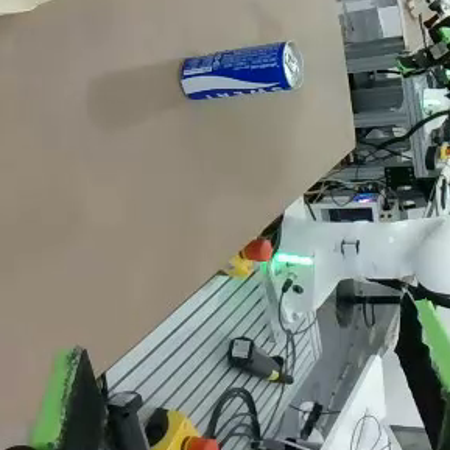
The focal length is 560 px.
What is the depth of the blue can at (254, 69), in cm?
62.5
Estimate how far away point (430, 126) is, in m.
2.652
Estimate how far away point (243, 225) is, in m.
0.750
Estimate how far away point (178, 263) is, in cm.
62.0
